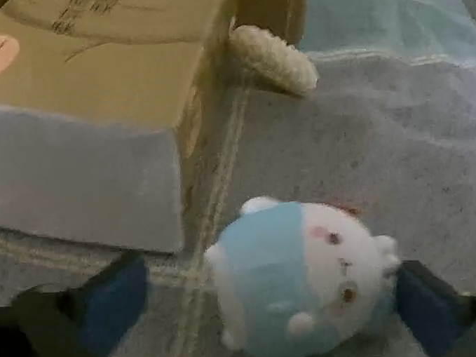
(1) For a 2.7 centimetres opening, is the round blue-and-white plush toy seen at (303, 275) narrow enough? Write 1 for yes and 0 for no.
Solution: 0
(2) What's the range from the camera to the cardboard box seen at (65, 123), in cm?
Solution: 14.7
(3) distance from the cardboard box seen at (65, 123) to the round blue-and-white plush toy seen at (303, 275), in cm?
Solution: 8.1
